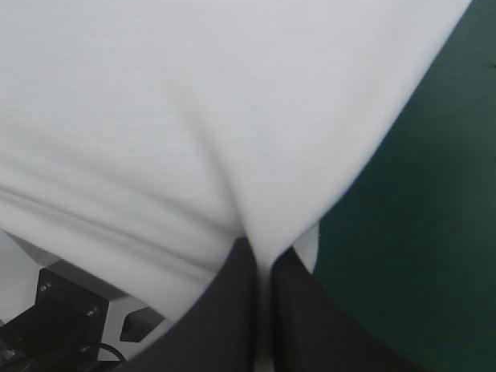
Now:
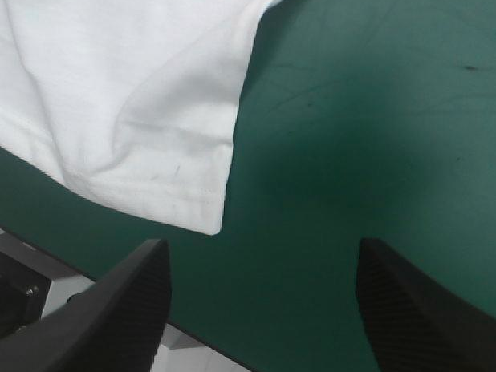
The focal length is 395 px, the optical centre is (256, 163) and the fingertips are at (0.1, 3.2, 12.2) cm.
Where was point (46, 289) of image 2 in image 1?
[105, 310]
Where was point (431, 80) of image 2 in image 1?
[459, 82]
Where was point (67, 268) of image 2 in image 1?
[122, 291]
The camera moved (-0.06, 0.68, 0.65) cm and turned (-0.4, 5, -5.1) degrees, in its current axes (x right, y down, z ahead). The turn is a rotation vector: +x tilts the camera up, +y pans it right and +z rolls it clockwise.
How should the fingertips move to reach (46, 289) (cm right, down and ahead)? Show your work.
In image 1: (105, 310)
Lens distortion: small
Corrected for the turn = (105, 310) rotated by (0.4, -5, 5.1) degrees = (51, 297)
Shift in y = 297 - 289 = 8 px, too small to triangulate
Estimated depth ≈ 24.6 cm
Right of the camera ≈ -12.8 cm
Down from the camera ≈ 7.7 cm
From the fingertips = (right, down, depth) - fingertips = (-12.8, 7.7, 24.6) - (0.1, 3.2, 12.2) = (-12.9, 4.5, 12.4) cm
Between the fingers? no
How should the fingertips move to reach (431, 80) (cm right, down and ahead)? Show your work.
In image 1: (459, 82)
Lens distortion: small
Corrected for the turn = (459, 82) rotated by (0.4, -5, 5.1) degrees = (424, 99)
Shift in y = 99 - 80 = 19 px
Pixels from centre = 99 - 163 = -64 px
Depth = (focal length · move down - pixels from centre · move ahead) / shift = (395 · 0.68 - (-64) · 0.65) / 19 = (268.6 - (-41.6)) / 19 = 310.2 / 19 = 16.3 cm
Right of the camera = (x - centre x) · depth / focal length = (431 - 256) · 16.3 / 395 = 7.2 cm
Down from the camera = (y - centre y) · depth / focal length = (80 - 163) · 16.3 / 395 = -3.4 cm
From the fingertips = (right, down, depth) - fingertips = (7.2, -3.4, 16.3) - (0.1, 3.2, 12.2) = (7.1, -6.6, 4.1) cm
Between the fingers? no
